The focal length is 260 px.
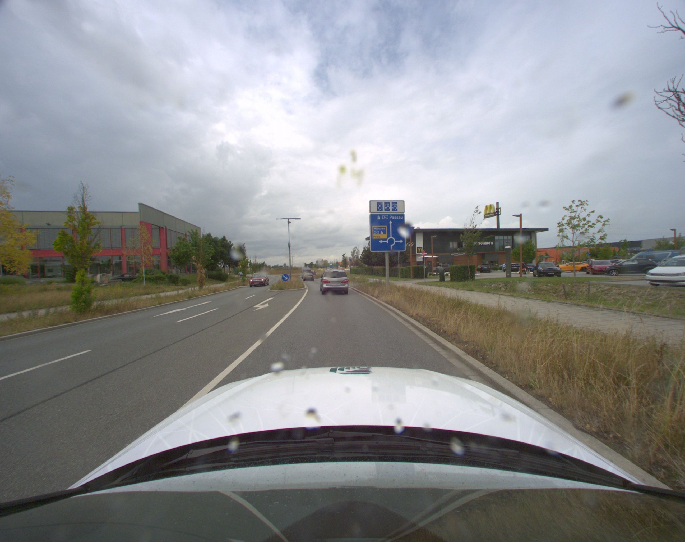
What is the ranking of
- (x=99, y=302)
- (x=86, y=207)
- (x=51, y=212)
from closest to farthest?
(x=86, y=207)
(x=99, y=302)
(x=51, y=212)

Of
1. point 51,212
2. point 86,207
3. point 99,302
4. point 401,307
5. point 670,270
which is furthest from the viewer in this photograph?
point 51,212

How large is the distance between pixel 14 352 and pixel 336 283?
40.5ft

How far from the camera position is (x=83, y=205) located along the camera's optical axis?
10805mm

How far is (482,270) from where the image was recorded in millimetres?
47169

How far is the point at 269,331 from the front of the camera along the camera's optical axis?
6581 millimetres

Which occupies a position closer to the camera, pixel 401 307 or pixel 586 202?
pixel 401 307

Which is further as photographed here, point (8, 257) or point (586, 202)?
point (8, 257)

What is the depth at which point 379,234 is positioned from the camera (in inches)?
697

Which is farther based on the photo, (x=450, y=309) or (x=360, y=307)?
(x=360, y=307)

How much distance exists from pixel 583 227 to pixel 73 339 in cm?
2004

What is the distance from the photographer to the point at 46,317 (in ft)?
31.4

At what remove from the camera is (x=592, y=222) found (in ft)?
41.2

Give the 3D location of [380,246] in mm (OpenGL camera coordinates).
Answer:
(2269, 1574, -17682)

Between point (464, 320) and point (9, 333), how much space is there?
13.0 m

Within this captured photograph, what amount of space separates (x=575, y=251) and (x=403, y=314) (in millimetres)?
10931

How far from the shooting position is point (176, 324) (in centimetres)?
799

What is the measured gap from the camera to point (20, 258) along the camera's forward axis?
13.3 m

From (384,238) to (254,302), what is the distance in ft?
30.8

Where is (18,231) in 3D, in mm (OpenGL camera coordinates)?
(-17864, 2040, -13923)

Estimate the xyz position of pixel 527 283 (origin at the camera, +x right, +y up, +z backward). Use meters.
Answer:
(12.94, -0.95, -18.42)

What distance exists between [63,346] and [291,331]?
206 inches

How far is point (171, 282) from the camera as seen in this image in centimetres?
3189
